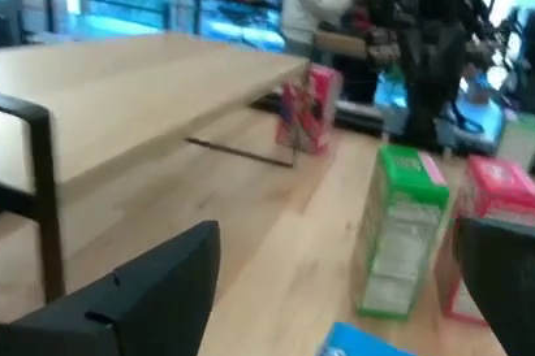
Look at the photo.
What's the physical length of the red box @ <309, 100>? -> Roughly 125 mm.
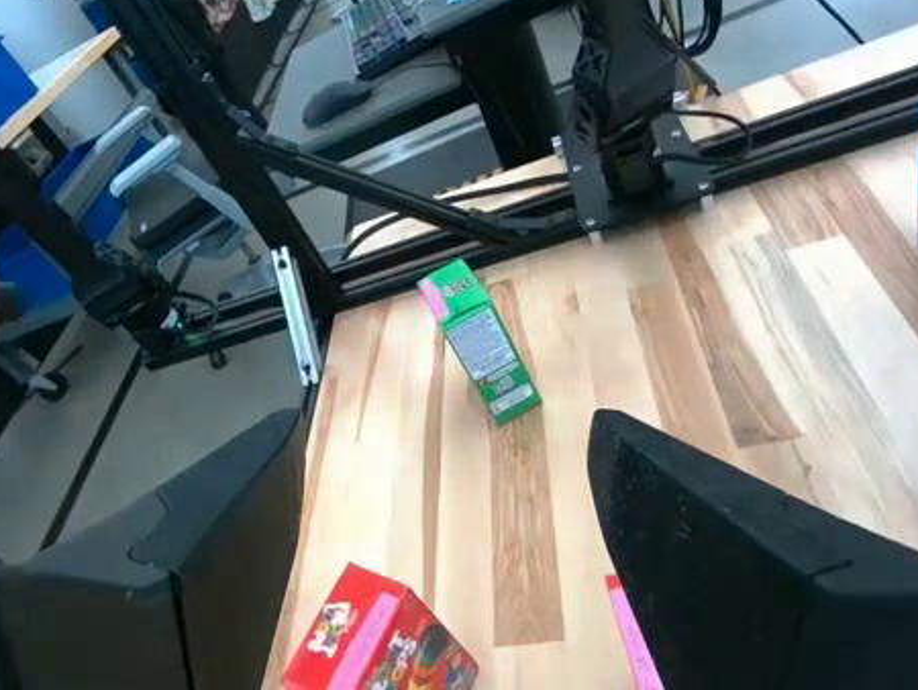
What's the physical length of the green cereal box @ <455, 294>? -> Roughly 136 mm.
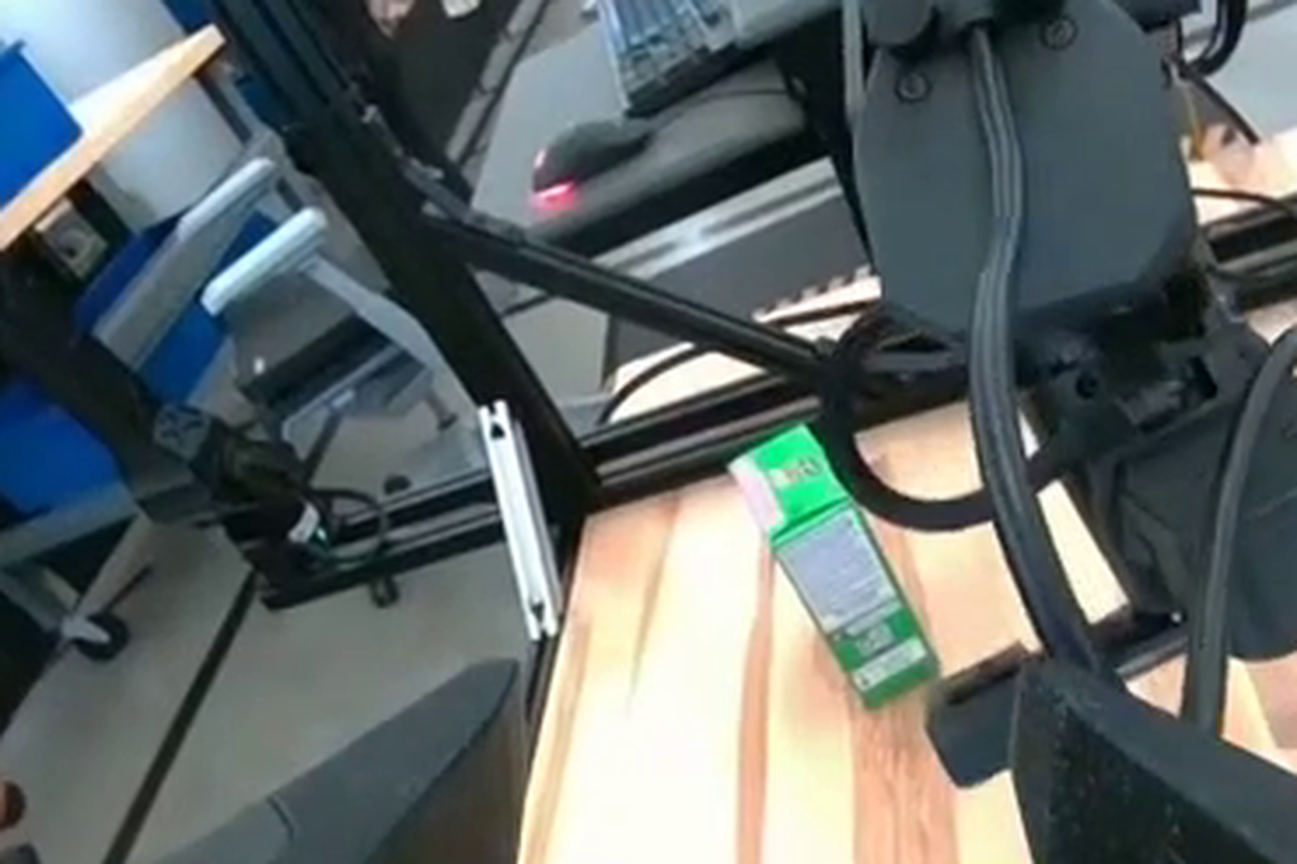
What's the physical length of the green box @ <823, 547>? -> Roughly 138 mm.
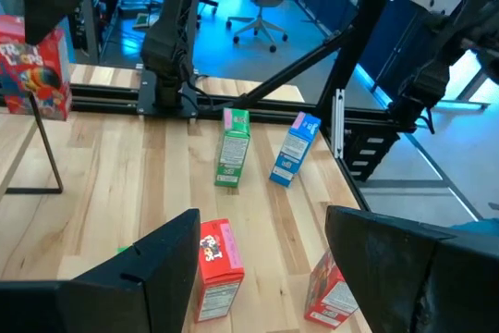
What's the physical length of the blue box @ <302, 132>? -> Roughly 141 mm.
